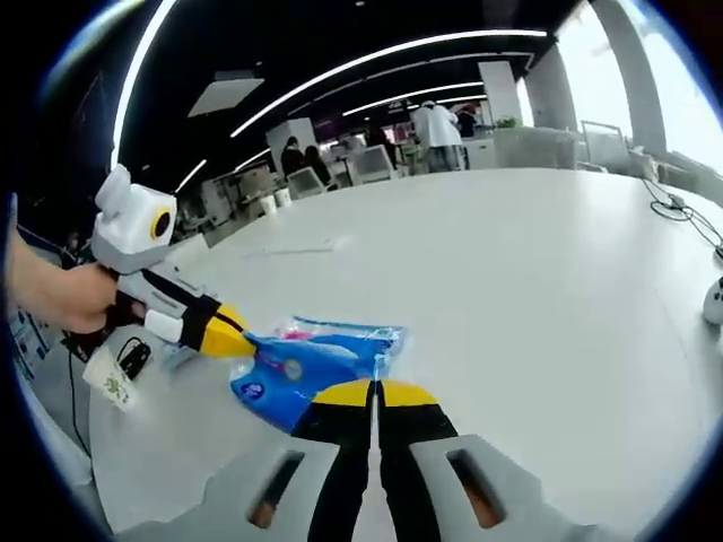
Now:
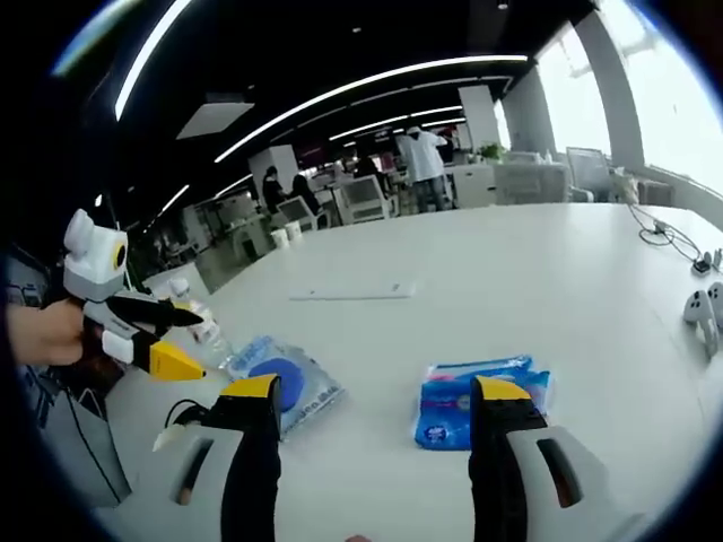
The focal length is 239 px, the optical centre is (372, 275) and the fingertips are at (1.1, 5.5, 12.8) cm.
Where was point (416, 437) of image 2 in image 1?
[233, 388]
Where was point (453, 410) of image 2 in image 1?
[279, 373]
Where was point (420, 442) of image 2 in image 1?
[238, 395]
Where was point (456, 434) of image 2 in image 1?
[271, 397]
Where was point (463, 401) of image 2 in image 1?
[290, 366]
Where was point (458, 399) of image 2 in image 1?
[285, 362]
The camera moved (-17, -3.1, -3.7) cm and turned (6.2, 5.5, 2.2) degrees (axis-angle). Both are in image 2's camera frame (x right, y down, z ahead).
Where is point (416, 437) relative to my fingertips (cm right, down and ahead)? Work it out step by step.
Same point in image 1: (233, 388)
Lens distortion: too large to triangulate
Depth ~ 18.3 cm
Right of the camera ~ 4.0 cm
Down from the camera ~ 15.2 cm
Offset = (right, down, depth) - fingertips = (4.0, 15.2, 18.3) - (1.1, 5.5, 12.8) = (2.9, 9.7, 5.5) cm
Between the fingers? no
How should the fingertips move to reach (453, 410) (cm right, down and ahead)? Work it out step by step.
Same point in image 1: (279, 373)
Lens distortion: too large to triangulate
Depth ~ 19.7 cm
Right of the camera ~ 7.9 cm
Down from the camera ~ 13.2 cm
Offset = (right, down, depth) - fingertips = (7.9, 13.2, 19.7) - (1.1, 5.5, 12.8) = (6.8, 7.7, 6.9) cm
Between the fingers? no
